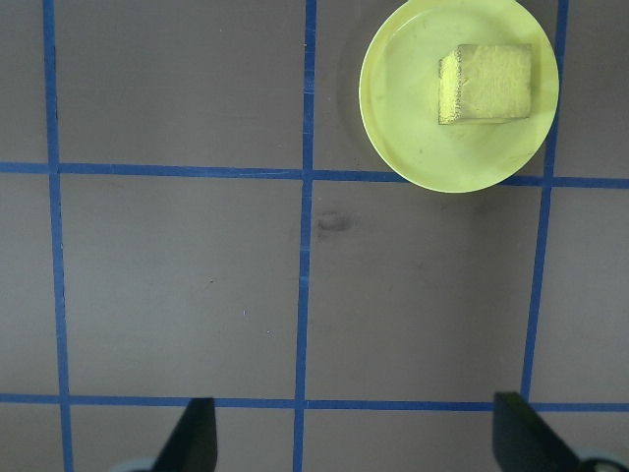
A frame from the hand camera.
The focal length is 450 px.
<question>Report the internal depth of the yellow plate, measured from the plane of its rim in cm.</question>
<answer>~1.7 centimeters</answer>
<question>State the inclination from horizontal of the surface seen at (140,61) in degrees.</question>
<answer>~0 degrees</answer>
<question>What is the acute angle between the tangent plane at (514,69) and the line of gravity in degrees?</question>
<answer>~87 degrees</answer>
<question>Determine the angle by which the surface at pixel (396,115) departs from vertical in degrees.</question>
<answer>~88 degrees</answer>
